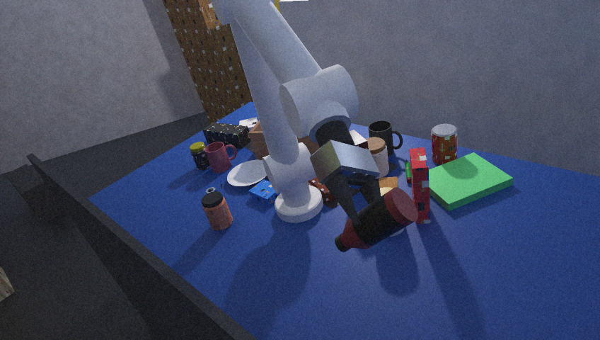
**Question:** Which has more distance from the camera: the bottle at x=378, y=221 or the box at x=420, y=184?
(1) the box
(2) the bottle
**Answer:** (1) the box

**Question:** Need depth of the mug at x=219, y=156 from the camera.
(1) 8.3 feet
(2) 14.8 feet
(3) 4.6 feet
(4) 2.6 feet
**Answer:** (3) 4.6 feet

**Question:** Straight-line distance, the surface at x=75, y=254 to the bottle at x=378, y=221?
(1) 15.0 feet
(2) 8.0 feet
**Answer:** (2) 8.0 feet

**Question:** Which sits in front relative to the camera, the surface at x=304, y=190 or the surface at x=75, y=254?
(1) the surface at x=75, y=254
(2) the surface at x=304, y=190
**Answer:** (2) the surface at x=304, y=190

